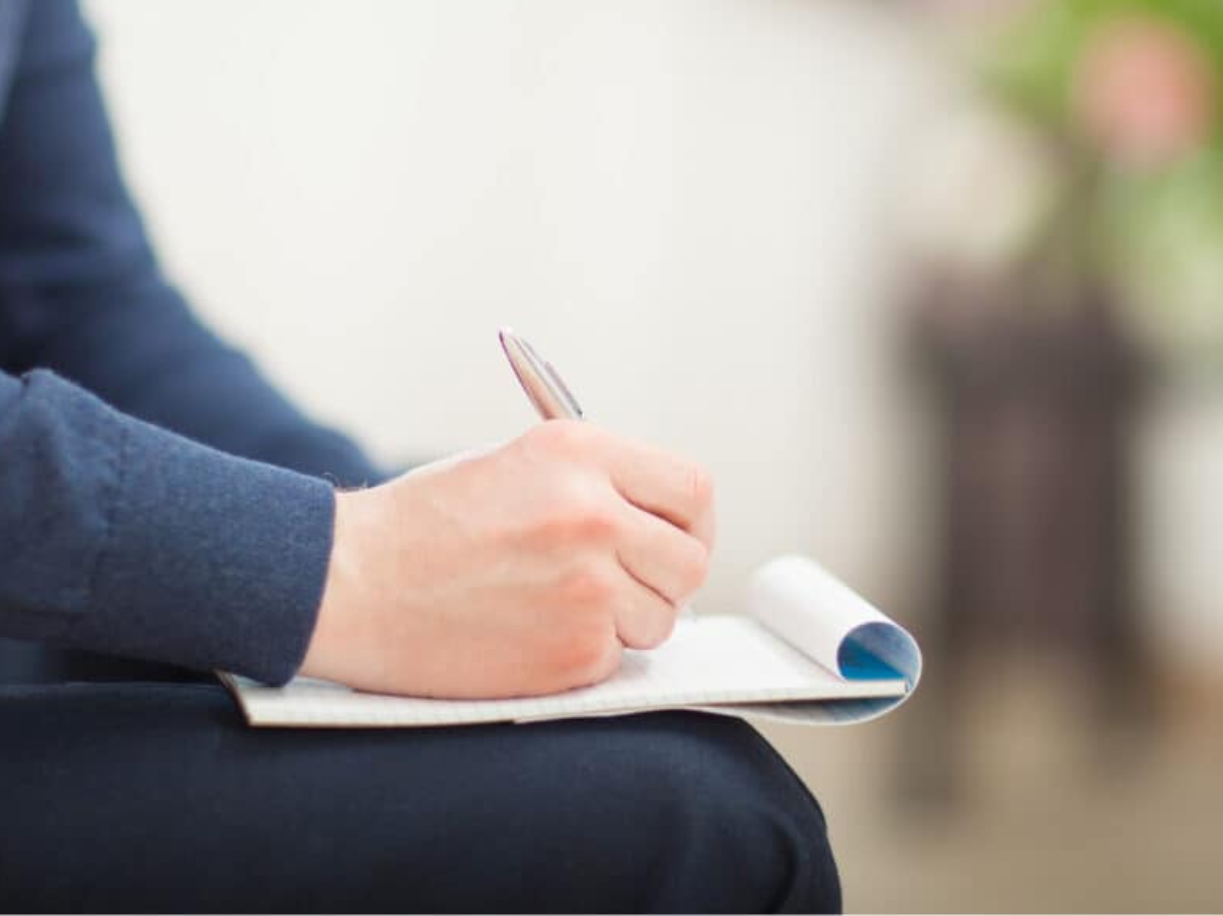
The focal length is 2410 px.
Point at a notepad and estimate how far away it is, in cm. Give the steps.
Location: (697, 670)
Opposite edges: (249, 719), (913, 642)
Apparent span = √((913 − 249)² + (719 − 642)²) = 668 px
True span ≈ 19.2 cm
Depth = focal length × true span / apparent span = 2410 × 19.2 / 668 = 69.3 cm
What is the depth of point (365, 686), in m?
0.660
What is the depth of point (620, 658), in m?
0.690
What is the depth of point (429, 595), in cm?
65.7
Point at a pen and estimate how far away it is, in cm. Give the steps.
Location: (548, 393)
Opposite edges: (503, 326), (696, 619)
Apparent span = √((696 − 503)² + (619 − 326)²) = 351 px
True span ≈ 10.4 cm
Depth = focal length × true span / apparent span = 2410 × 10.4 / 351 = 71.4 cm
